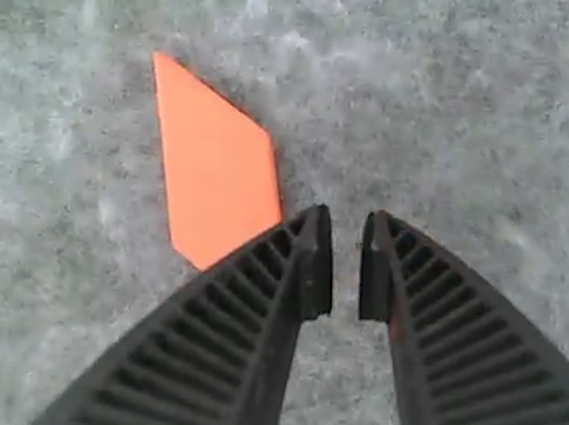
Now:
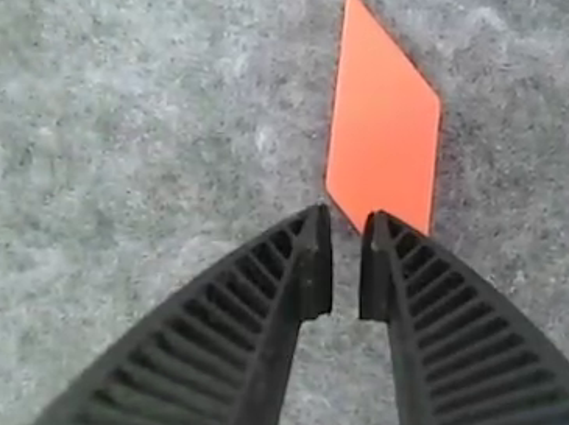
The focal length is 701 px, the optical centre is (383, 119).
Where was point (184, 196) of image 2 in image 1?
[42, 289]
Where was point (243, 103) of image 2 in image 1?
[79, 183]
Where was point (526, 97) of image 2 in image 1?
[360, 107]
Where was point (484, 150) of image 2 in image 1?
[330, 169]
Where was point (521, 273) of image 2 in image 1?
hidden
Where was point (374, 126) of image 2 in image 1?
[208, 174]
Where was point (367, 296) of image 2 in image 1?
on the gripper
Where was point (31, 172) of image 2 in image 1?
out of view
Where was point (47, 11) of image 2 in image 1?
out of view
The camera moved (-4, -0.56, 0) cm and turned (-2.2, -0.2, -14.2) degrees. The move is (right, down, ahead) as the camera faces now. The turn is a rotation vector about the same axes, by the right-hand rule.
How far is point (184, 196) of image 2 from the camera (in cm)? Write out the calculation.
In image 1: (42, 289)
Lens distortion: small
Corrected for the turn = (42, 289) rotated by (2.2, 0.2, 14.2) degrees = (19, 173)
Disparity in x = 19 - 184 = -165 px
Pixels from centre = 19 - 383 = -364 px
Depth = (focal length × move right - pixels from centre × move ahead) / disparity = (701 × (-4) - (-364) × 0) / (-165) = (-2804 - 0) / (-165) = -2804 / (-165) = 17.0 cm
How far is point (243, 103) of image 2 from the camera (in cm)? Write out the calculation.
In image 1: (79, 183)
Lens distortion: small
Corrected for the turn = (79, 183) rotated by (2.2, 0.2, 14.2) degrees = (79, 80)
Disparity in x = 79 - 243 = -164 px
Pixels from centre = 79 - 383 = -304 px
Depth = (focal length × move right - pixels from centre × move ahead) / disparity = (701 × (-4) - (-304) × 0) / (-164) = (-2804 - 0) / (-164) = -2804 / (-164) = 17.1 cm
